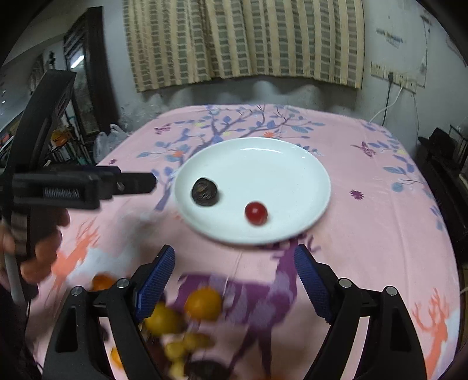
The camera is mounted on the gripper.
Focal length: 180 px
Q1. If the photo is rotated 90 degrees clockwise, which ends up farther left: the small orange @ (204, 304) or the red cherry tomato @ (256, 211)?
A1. the small orange

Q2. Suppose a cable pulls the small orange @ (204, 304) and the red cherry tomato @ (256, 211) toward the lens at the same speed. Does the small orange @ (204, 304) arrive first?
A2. yes

